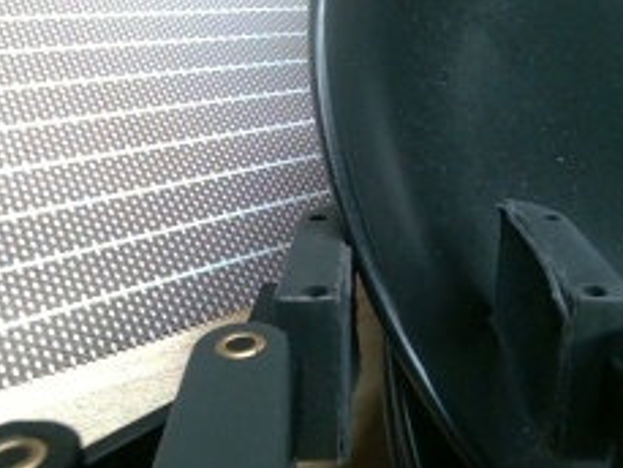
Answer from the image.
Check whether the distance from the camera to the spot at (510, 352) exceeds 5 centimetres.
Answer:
yes
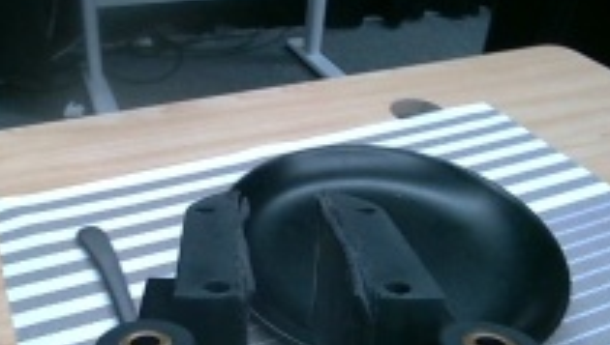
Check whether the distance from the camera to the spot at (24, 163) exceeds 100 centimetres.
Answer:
no
